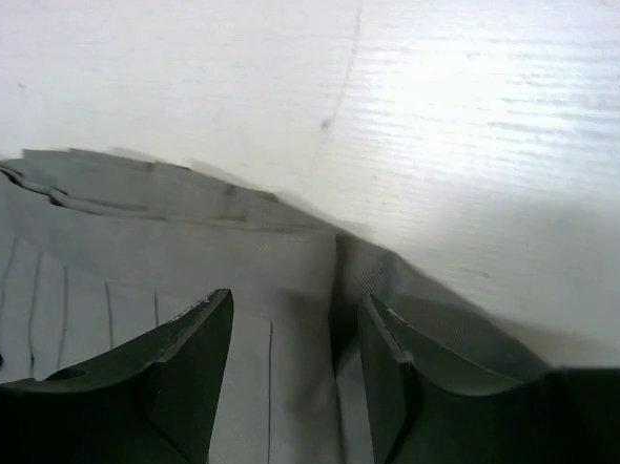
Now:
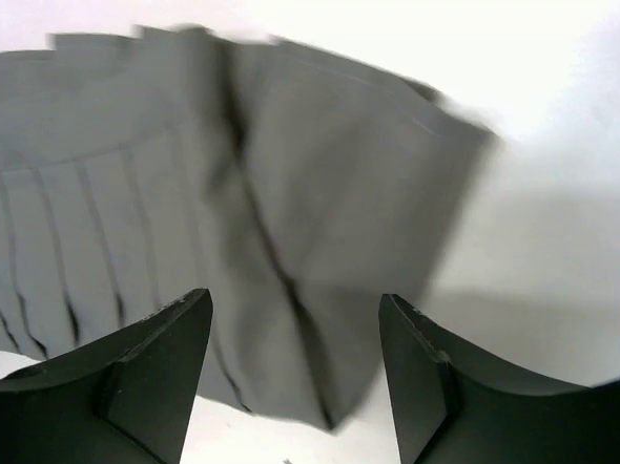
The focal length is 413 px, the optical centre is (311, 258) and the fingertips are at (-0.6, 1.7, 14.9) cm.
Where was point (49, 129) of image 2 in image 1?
[130, 251]
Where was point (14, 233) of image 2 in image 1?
[66, 323]
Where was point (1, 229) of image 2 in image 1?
[55, 316]
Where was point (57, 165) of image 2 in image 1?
[131, 288]
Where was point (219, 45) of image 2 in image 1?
[339, 237]
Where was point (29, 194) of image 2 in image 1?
[94, 300]
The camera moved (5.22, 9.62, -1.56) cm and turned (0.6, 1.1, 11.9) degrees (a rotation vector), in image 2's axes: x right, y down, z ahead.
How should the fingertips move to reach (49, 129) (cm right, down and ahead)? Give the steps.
Same point in image 1: (130, 251)
Lens distortion: small
Without the rotation = (130, 251) rotated by (-0.6, -1.1, -11.9) degrees = (123, 294)
Disparity in y = 294 - 129 = 165 px
Pixels from centre = 294 - 258 = 36 px
Depth = (focal length · move down - pixels from centre · move ahead) / disparity = (413 · 9.62 - 36 · (-1.56)) / 165 = (3973.06 - (-56.16)) / 165 = 4029.22 / 165 = 24.4 cm
Right of the camera ≈ -15.7 cm
Down from the camera ≈ -7.7 cm
From the fingertips = (right, down, depth) - fingertips = (-15.7, -7.7, 24.4) - (-0.6, 1.7, 14.9) = (-15.1, -9.4, 9.5) cm
Between the fingers? no
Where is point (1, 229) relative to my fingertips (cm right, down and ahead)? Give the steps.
Same point in image 1: (55, 316)
Lens distortion: small
Without the rotation = (55, 316) rotated by (-0.6, -1.1, -11.9) degrees = (62, 374)
Disparity in y = 374 - 229 = 145 px
Pixels from centre = 374 - 258 = 116 px
Depth = (focal length · move down - pixels from centre · move ahead) / disparity = (413 · 9.62 - 116 · (-1.56)) / 145 = (3973.06 - (-180.96)) / 145 = 4154.02 / 145 = 28.6 cm
Right of the camera ≈ -21.8 cm
Down from the camera ≈ -2.0 cm
From the fingertips = (right, down, depth) - fingertips = (-21.8, -2.0, 28.6) - (-0.6, 1.7, 14.9) = (-21.2, -3.7, 13.7) cm
Between the fingers? no
